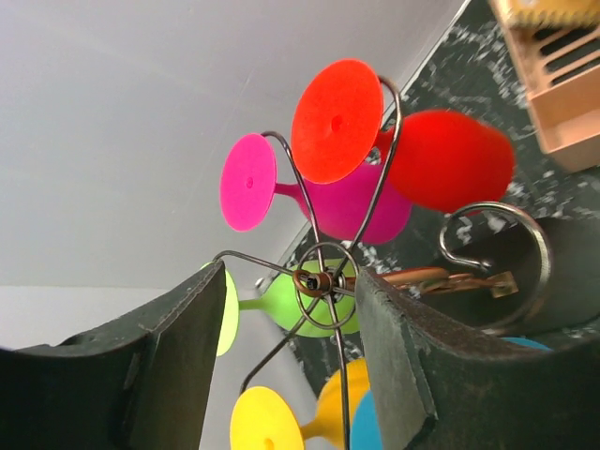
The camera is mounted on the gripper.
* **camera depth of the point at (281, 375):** 69.7 centimetres
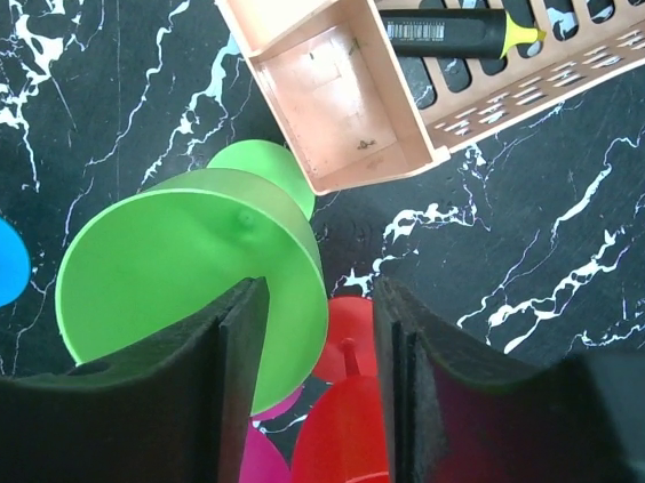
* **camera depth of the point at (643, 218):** 31.0 centimetres
